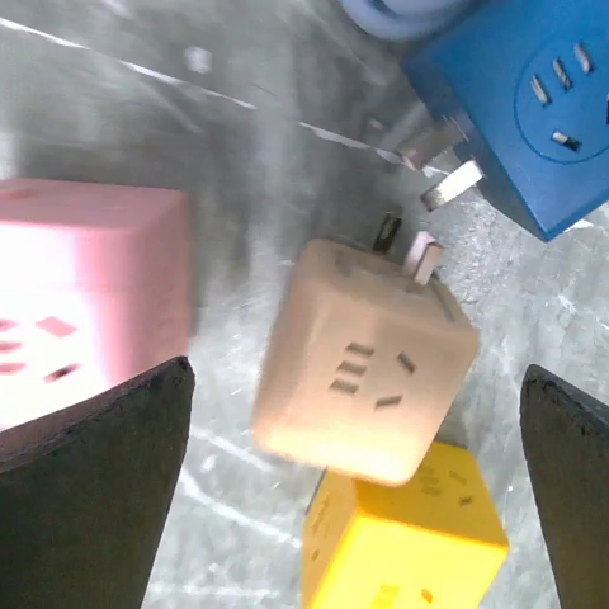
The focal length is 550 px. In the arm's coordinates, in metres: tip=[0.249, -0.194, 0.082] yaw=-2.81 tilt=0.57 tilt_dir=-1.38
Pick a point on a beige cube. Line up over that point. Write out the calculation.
Beige cube: pixel (374, 335)
Where the gripper would land: (355, 360)
Offset right in the picture ≈ 0.005 m
Offset up in the picture ≈ 0.008 m
Picture right, in the arm's axes = (cos(yaw), sin(yaw)) = (cos(-2.81), sin(-2.81)) = (-0.946, -0.326)
Picture up, in the arm's axes = (-sin(yaw), cos(yaw)) = (0.326, -0.946)
Move = offset right × picture right + offset up × picture up = 0.005 × (-0.946, -0.326) + 0.008 × (0.326, -0.946) = (-0.002, -0.009) m
New position = tip + move = (0.249, -0.194) + (-0.002, -0.009) = (0.247, -0.203) m
Distance to move = √((-0.002)² + (-0.009)²) = 0.009 m
Lined up before the move (within 0.02 m)? 0.009 < 0.02, so yes
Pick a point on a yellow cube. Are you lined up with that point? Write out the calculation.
Yellow cube: pixel (405, 544)
Where the gripper would land: (355, 360)
Offset right in the picture ≈ 0.016 m
Offset up in the picture ≈ -0.069 m
Picture right, in the arm's axes = (cos(yaw), sin(yaw)) = (cos(-2.81), sin(-2.81)) = (-0.946, -0.326)
Picture up, in the arm's axes = (-sin(yaw), cos(yaw)) = (0.326, -0.946)
Move = offset right × picture right + offset up × picture up = 0.016 × (-0.946, -0.326) + (-0.069) × (0.326, -0.946) = (-0.038, 0.060) m
New position = tip + move = (0.249, -0.194) + (-0.038, 0.060) = (0.211, -0.134) m
Distance to move = √((-0.038)² + 0.060²) = 0.071 m
Lined up (within 0.02 m)? 0.071 ≥ 0.02, so no
